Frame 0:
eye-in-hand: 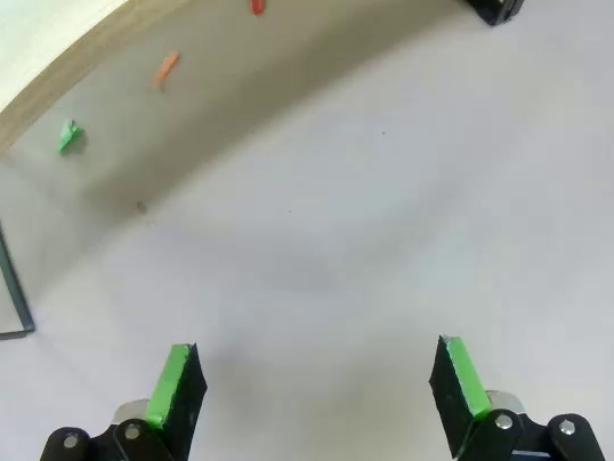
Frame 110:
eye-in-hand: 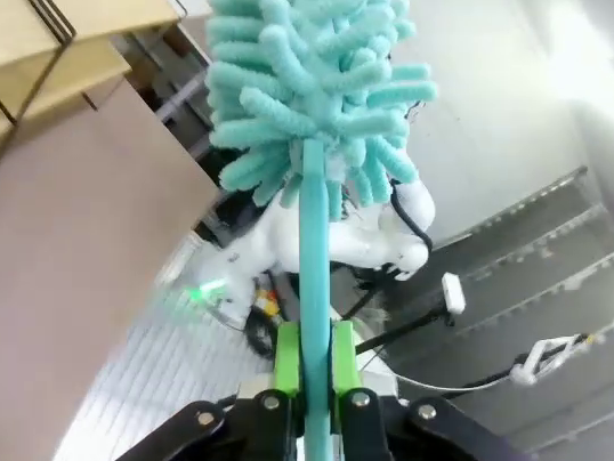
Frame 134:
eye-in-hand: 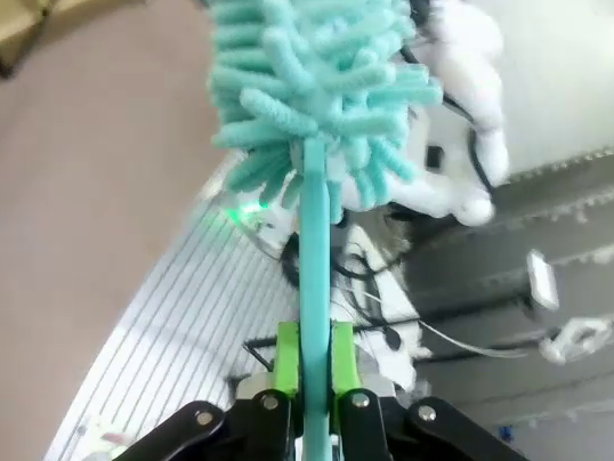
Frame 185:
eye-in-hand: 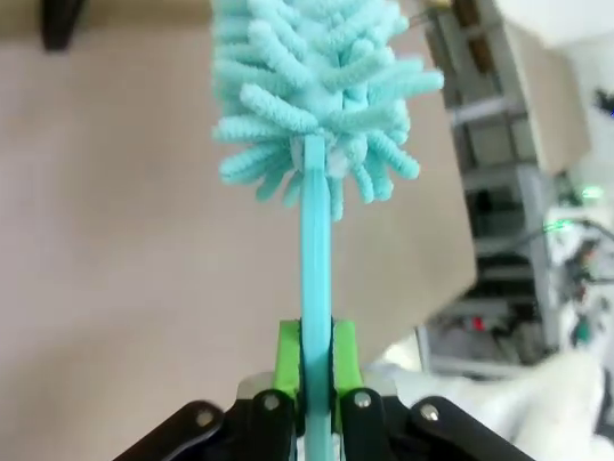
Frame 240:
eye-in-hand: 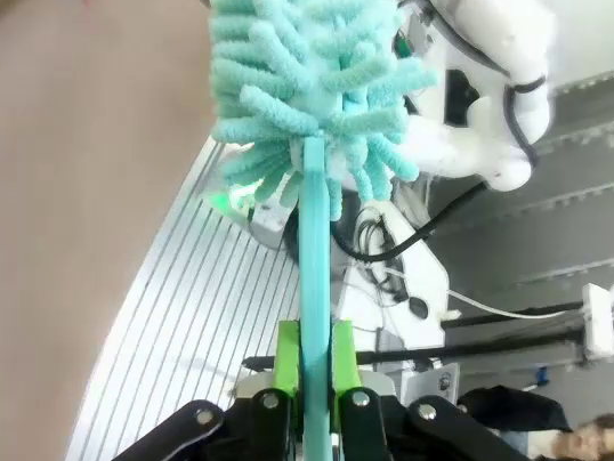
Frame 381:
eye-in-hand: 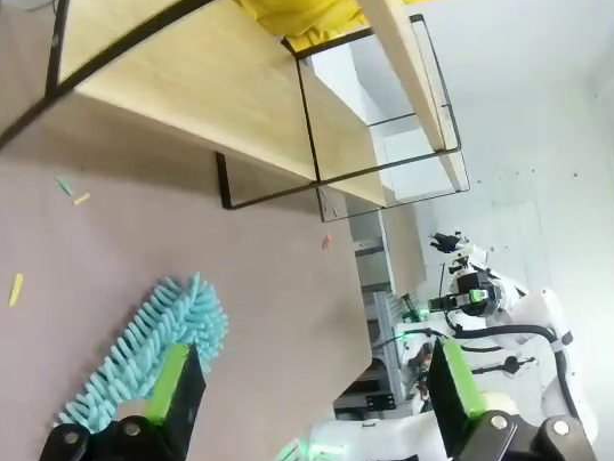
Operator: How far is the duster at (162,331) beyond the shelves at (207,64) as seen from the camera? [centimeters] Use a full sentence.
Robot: The extra depth of the duster at (162,331) over the shelves at (207,64) is 6.8 centimetres.
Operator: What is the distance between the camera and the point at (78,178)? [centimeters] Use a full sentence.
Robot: The distance from the camera to the point at (78,178) is 38.6 centimetres.
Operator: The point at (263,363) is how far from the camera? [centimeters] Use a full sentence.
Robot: Seen from the camera, the point at (263,363) lies at a depth of 64.5 centimetres.
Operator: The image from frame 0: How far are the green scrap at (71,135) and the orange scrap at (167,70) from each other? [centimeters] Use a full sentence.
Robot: The Euclidean distance from the green scrap at (71,135) to the orange scrap at (167,70) measures 8.8 centimetres.
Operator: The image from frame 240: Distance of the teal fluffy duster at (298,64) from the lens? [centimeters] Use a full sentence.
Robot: Measured from the camera, the teal fluffy duster at (298,64) is 11.8 centimetres away.
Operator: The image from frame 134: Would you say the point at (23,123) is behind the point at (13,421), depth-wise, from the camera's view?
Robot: Yep
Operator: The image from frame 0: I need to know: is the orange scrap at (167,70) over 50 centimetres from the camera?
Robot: Nope
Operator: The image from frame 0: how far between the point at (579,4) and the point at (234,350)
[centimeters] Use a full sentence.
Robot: The vector from the point at (579,4) to the point at (234,350) has a length of 34.8 centimetres.
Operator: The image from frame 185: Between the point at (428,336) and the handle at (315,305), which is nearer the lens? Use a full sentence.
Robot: Of the handle at (315,305) and the point at (428,336), the lower depth value goes to the handle at (315,305).
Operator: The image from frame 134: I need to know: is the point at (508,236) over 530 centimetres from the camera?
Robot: Nope
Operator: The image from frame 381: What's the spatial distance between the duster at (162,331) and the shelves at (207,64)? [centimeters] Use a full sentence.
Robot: The distance of the duster at (162,331) from the shelves at (207,64) is about 28.6 centimetres.
